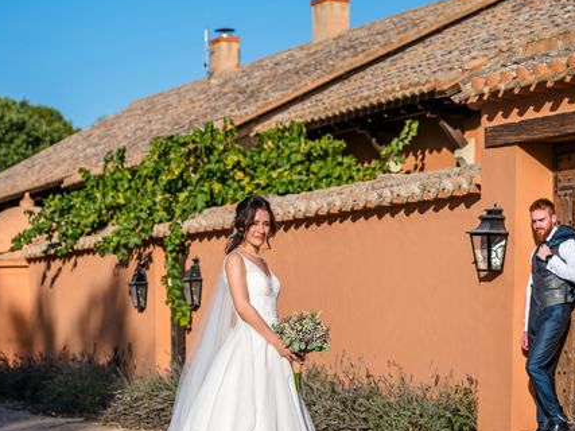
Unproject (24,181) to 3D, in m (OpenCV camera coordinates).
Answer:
(-5.95, -0.78, 29.51)

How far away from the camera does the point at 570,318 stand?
10.4 metres

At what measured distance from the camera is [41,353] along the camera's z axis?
20227 millimetres

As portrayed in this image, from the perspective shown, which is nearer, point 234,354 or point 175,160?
point 234,354

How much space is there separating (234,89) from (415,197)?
15.5 m

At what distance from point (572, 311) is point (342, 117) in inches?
353

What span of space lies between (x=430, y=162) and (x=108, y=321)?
515 centimetres

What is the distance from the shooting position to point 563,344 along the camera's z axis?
34.7 feet

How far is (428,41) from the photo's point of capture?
895 inches

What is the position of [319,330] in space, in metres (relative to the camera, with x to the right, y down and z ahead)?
(0.20, 0.70, 7.91)

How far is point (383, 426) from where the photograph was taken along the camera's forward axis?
10.9 m

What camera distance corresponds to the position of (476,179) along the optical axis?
11154mm

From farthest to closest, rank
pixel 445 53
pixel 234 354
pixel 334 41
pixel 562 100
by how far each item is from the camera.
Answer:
pixel 334 41 → pixel 445 53 → pixel 562 100 → pixel 234 354

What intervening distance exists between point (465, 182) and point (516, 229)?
2.64ft

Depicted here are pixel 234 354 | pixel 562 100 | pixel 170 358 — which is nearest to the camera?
pixel 234 354

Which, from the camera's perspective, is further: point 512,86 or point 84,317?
point 84,317

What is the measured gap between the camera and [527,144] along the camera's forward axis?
1073 cm

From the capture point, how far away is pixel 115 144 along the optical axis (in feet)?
91.5

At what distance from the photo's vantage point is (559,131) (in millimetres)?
10250

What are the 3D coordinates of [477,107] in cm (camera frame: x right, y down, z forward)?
(162, -93, 1119)

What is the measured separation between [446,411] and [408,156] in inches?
342

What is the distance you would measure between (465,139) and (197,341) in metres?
10.1

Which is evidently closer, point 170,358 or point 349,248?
point 349,248
